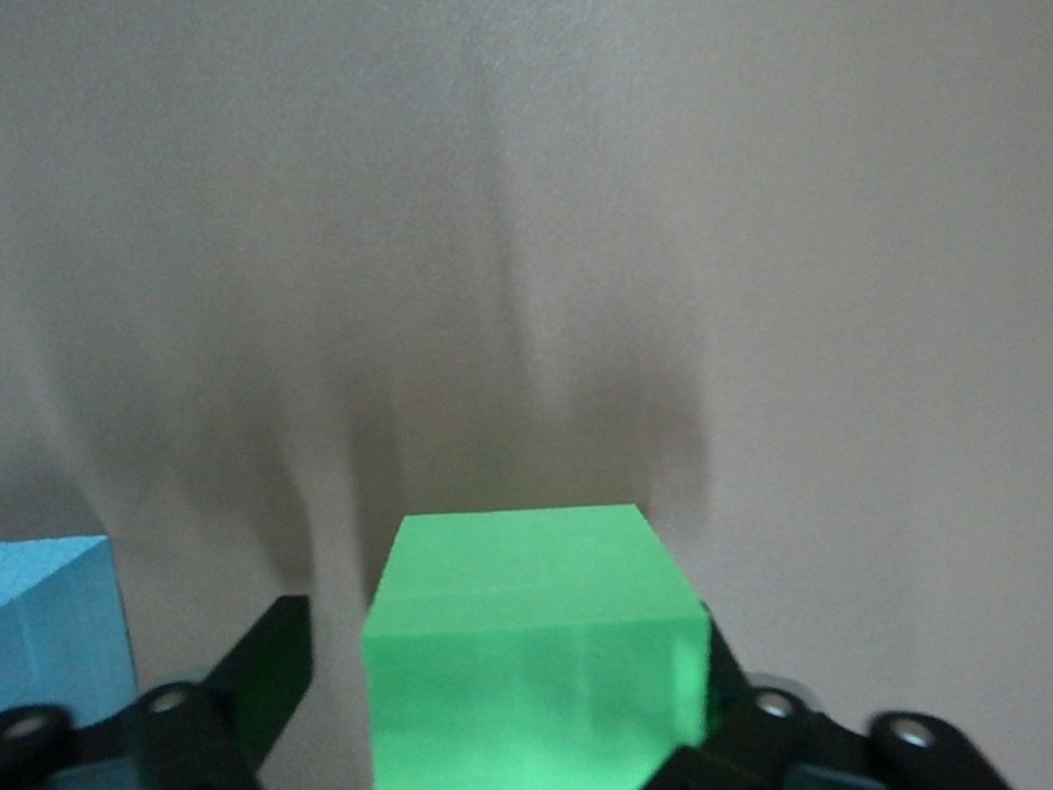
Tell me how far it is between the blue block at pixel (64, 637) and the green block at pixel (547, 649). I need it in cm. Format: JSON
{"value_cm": 11.3}
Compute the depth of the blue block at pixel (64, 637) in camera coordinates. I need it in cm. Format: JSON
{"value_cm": 14.2}
